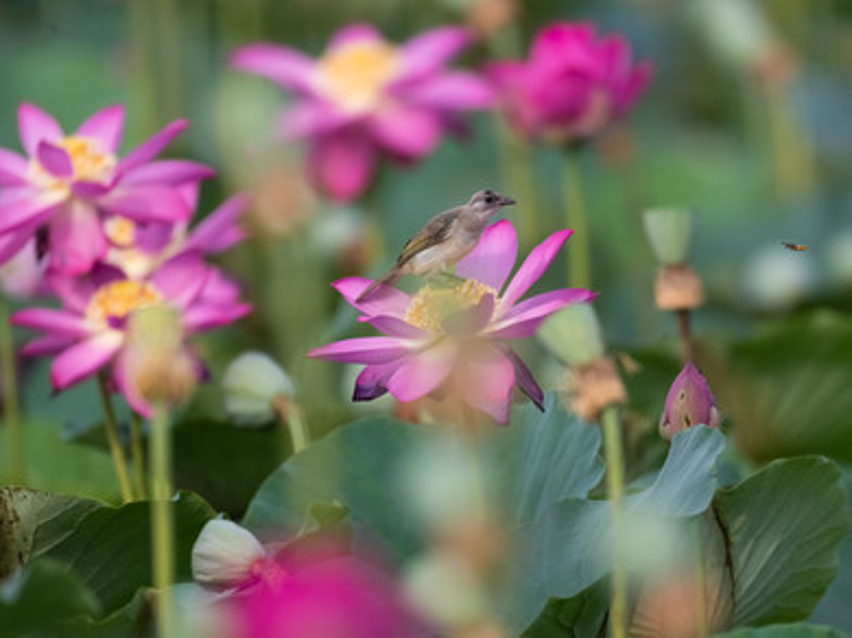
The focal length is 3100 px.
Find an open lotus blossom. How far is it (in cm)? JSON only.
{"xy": [455, 328], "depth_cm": 207.2}
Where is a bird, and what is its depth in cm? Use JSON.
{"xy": [444, 239], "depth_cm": 220.7}
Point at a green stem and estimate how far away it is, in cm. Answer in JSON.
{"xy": [162, 542], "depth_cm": 176.6}
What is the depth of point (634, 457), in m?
2.594
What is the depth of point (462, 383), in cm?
209.4
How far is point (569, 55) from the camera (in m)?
3.115
